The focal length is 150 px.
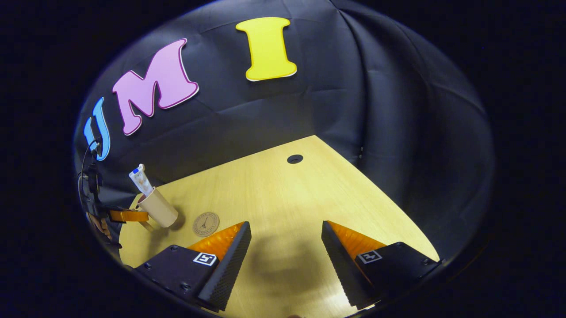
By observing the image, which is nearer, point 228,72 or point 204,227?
point 204,227

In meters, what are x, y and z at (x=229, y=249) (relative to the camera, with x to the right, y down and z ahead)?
(-0.042, 0.077, 0.086)

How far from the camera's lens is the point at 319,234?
0.23 m

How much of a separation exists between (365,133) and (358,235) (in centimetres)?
51.6

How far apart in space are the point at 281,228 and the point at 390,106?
1.776 feet

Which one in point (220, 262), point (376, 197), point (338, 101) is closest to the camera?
point (220, 262)

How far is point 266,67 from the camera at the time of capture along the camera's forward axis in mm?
351

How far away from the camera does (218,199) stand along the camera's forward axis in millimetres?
383

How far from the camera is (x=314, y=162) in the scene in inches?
17.01

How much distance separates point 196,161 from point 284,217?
449 millimetres

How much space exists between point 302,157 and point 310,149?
2.26 inches

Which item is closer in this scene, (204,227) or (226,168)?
(204,227)

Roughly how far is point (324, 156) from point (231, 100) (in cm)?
36.5

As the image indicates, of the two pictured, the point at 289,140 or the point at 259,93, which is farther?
the point at 289,140

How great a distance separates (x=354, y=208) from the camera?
255mm

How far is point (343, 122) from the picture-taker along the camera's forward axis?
1.719 ft

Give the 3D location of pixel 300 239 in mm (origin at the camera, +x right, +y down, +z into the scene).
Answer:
(32, 162, 230)

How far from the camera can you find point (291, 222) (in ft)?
0.89

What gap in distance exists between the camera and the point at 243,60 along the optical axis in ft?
1.03

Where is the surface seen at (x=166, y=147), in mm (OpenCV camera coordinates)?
(-453, -69, 409)

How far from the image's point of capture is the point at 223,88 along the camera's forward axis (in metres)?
0.36

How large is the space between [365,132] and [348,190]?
33.5 centimetres

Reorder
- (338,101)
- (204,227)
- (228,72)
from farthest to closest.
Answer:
1. (338,101)
2. (228,72)
3. (204,227)
